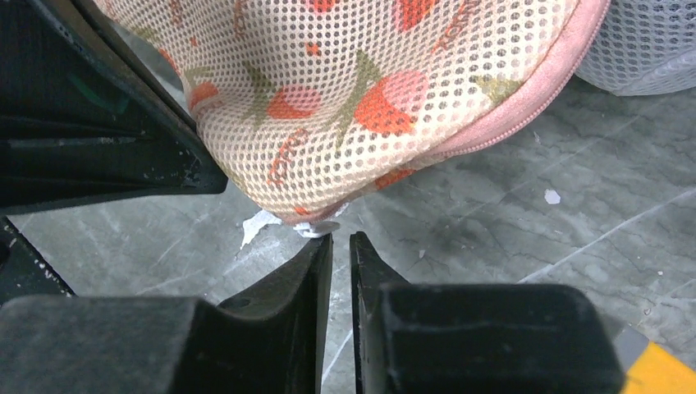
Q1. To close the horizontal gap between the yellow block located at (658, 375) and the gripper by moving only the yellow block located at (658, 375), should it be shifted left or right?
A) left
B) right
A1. A

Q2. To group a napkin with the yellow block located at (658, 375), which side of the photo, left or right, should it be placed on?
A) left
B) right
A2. B

